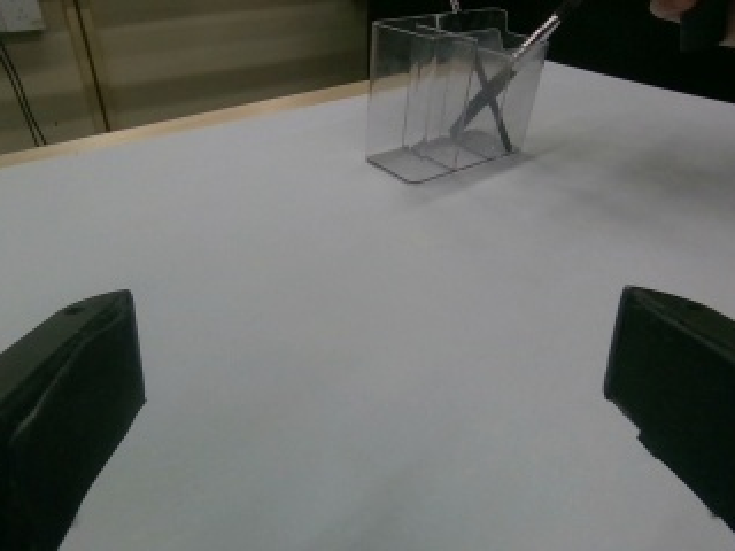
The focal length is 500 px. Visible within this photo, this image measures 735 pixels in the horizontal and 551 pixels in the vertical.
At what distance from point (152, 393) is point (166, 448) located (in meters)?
0.029

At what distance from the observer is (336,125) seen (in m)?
0.457

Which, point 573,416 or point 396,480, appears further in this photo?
point 573,416

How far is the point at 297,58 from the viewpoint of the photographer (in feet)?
5.491

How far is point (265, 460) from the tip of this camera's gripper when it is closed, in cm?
9.6

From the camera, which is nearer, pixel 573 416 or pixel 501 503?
pixel 501 503

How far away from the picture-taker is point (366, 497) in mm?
172

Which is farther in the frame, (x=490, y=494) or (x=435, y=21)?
(x=435, y=21)

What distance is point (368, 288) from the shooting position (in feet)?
0.873

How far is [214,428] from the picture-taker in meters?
0.189

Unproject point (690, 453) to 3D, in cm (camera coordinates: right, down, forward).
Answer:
(5.0, 2.8, 8.2)

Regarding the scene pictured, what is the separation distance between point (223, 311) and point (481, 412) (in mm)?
129

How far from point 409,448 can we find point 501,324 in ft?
0.290

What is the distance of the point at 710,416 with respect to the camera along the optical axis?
3.04 inches

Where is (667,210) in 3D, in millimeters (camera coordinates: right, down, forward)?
(204, -45, 358)

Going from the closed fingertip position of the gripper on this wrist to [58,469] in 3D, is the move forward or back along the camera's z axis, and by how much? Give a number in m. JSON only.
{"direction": "back", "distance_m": 0.053}

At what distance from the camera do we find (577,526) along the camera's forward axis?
0.170 m

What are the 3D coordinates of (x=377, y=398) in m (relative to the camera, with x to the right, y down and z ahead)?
(0.004, 0.051, 0.207)

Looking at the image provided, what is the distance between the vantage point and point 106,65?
1309mm

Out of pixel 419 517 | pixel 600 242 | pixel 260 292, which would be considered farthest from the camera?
pixel 600 242

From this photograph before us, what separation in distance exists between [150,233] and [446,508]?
0.228m

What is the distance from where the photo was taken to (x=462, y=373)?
22.2 cm

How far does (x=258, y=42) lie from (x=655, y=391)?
169.9cm

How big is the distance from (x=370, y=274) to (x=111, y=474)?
15.9 cm

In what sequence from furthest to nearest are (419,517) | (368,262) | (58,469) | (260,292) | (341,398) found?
(368,262), (260,292), (341,398), (419,517), (58,469)

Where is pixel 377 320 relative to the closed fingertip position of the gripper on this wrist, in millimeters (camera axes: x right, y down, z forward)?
(5, 14, 132)

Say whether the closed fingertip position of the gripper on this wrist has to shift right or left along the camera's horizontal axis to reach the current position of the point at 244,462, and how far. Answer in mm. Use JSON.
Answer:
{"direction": "left", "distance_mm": 44}
